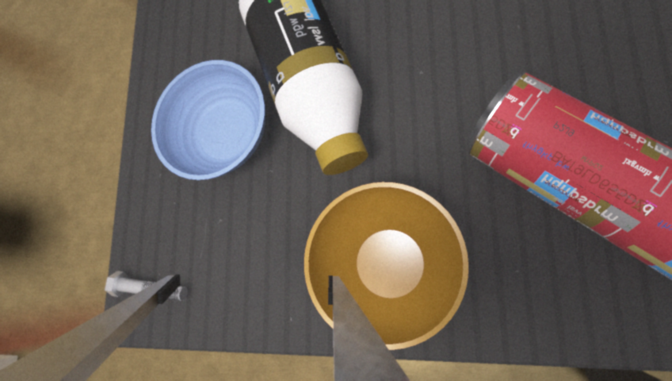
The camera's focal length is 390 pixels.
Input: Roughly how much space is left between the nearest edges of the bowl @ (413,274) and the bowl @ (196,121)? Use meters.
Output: Around 0.069 m.
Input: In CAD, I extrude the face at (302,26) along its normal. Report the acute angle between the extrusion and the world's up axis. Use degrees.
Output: Around 22 degrees.
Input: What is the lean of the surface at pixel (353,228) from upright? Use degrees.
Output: Around 38 degrees.
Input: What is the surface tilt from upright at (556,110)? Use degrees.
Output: Around 76 degrees.
